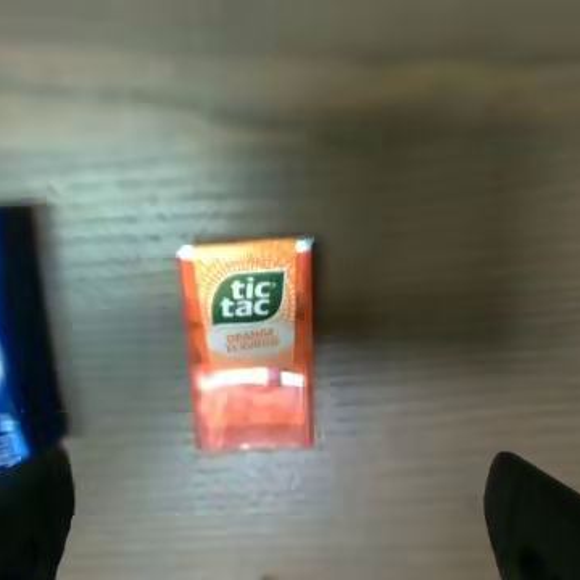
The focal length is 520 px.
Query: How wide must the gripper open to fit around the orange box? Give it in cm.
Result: ~3.8 cm
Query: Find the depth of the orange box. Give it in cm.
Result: ~15.7 cm
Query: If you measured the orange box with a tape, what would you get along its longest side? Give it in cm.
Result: ~6.7 cm
